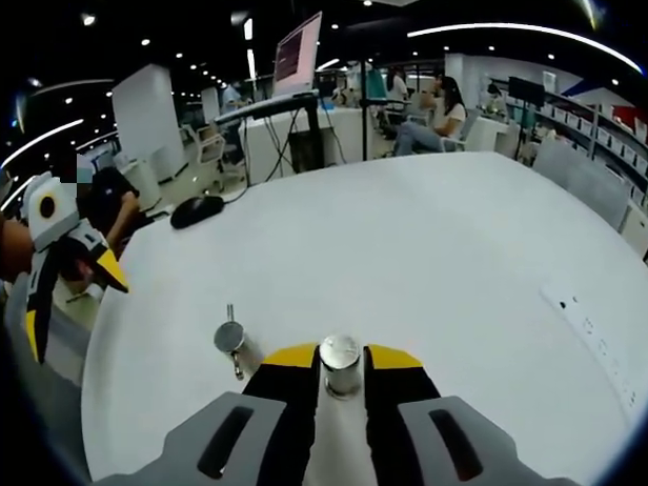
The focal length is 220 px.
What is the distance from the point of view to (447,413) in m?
0.04

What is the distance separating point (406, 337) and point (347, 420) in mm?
82

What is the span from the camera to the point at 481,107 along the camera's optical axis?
9.679 feet

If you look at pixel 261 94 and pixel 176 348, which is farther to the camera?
pixel 261 94

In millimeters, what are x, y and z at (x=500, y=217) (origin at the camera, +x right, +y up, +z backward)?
(289, 45, -281)

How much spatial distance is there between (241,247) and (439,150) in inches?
76.49

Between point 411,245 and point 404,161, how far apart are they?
0.33 meters

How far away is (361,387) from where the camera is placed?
13.2 cm

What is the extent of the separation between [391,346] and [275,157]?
181.3 cm

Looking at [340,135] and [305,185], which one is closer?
[305,185]

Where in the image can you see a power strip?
(596,329)

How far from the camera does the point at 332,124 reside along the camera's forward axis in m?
1.68

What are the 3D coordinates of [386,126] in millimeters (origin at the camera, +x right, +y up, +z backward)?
(805, 1538, -2567)

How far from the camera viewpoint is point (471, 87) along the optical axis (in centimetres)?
325.0

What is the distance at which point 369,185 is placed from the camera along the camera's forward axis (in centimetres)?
39.2

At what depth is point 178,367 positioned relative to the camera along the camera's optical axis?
14.6 centimetres

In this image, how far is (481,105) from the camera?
296.1 centimetres

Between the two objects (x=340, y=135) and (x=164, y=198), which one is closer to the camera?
(x=340, y=135)
